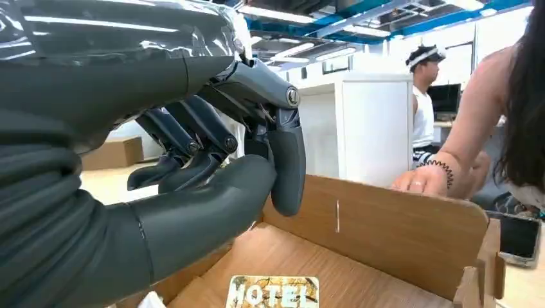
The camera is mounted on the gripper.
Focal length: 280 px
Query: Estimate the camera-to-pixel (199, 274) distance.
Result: 24.5 cm
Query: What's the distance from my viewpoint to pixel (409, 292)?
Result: 17.2 cm
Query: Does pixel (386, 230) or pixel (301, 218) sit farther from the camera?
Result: Pixel (301, 218)
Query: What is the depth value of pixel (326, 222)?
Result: 22.4 cm
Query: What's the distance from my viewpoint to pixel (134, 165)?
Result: 126.7 cm
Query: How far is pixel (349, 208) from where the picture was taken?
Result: 20.4 cm
